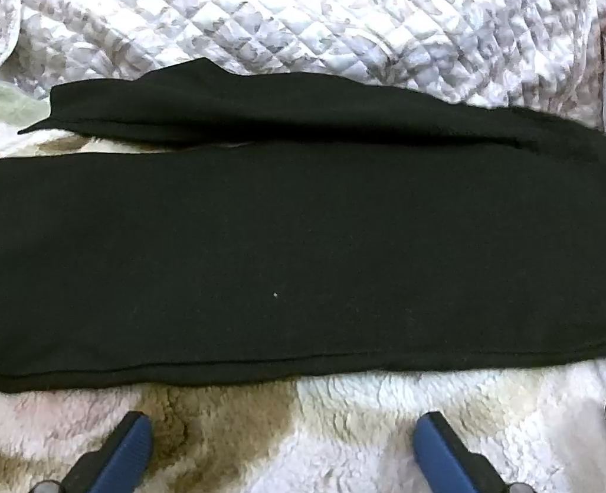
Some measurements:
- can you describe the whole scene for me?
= a long piece of black fabric, maybe a pair of pants, is stretched across the view on a fluffy, pale patterned blanket. behind it is a shiny quilted cover in white and grey. two blue and black gripper fingertips poke in at the bottom.
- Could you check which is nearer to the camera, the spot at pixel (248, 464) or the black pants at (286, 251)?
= spot at pixel (248, 464)
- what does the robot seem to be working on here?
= probably folding or straightening clothes
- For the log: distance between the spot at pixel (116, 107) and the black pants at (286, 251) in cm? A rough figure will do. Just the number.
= 18
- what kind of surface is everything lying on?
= it's a soft, fuzzy blanket in cream, brown and pinkish tones.
